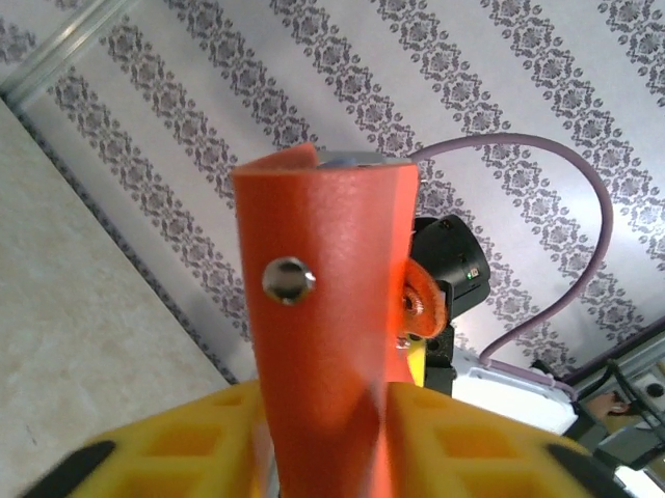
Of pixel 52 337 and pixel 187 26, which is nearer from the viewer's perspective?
pixel 52 337

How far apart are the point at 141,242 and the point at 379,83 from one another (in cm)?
51.3

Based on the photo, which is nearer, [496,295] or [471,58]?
[471,58]

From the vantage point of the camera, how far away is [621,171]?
0.675 m

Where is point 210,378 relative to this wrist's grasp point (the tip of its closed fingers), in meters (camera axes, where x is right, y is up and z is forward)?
(-0.190, -0.172, 0.575)

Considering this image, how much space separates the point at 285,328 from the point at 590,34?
0.802 meters

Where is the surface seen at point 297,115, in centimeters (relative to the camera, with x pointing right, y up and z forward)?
(-4.8, 23.6, 70.3)

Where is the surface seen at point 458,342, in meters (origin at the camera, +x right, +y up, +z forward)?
(0.244, -0.166, 0.747)

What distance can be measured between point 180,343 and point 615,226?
0.754 metres

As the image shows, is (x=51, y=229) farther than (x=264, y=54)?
No

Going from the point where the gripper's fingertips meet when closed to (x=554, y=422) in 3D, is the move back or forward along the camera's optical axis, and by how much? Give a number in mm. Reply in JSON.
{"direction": "forward", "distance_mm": 307}

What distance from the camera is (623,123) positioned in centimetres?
66.2

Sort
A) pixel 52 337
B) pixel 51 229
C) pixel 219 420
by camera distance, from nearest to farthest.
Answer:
pixel 219 420 → pixel 52 337 → pixel 51 229

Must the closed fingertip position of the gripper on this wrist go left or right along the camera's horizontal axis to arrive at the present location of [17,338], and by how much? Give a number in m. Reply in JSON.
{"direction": "left", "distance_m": 0.324}

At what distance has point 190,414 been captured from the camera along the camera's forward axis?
0.240 feet

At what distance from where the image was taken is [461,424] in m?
0.071

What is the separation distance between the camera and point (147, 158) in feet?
2.412

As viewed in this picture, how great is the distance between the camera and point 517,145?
682 mm

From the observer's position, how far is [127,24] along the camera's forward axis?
700 mm

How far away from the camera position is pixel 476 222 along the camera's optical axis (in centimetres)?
70.9

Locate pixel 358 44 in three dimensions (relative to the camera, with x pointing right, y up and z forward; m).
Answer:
(0.055, 0.346, 0.675)

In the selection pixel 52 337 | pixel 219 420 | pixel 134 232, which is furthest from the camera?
pixel 134 232

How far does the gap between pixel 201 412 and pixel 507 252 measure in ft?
2.381

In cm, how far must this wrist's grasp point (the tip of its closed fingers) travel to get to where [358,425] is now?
1.3

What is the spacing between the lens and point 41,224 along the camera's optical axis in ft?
1.836

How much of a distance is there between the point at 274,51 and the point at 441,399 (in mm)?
720

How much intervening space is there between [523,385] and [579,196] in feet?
1.450
